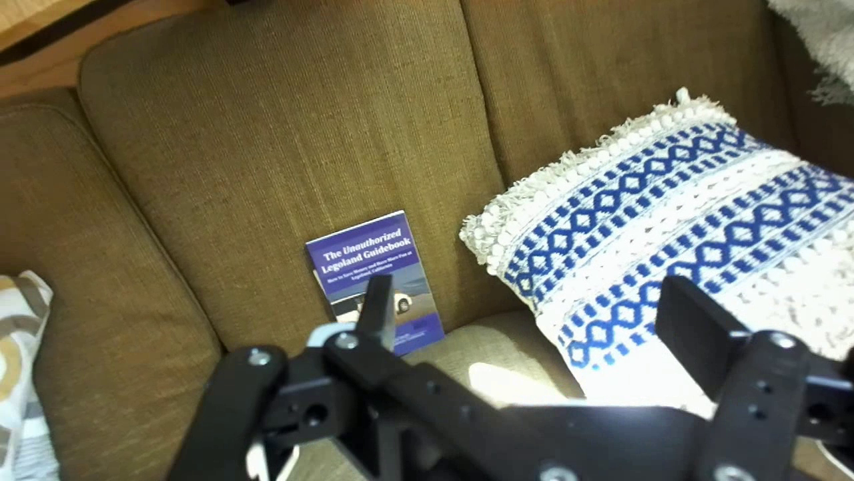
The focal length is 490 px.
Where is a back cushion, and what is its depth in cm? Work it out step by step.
Pixel: (285, 112)
Edges: (141, 208), (488, 137)
Apparent size = √((488 - 141)² + (208 - 137)²) = 354 px
Actual size ≈ 52.4 cm
Depth = focal length · actual size / apparent size = 490 · 52.4 / 354 = 72.5 cm
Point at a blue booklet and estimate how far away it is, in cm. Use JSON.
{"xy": [369, 249], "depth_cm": 75.1}
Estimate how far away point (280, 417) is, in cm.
10.9
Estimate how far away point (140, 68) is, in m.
0.654
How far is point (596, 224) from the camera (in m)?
0.662
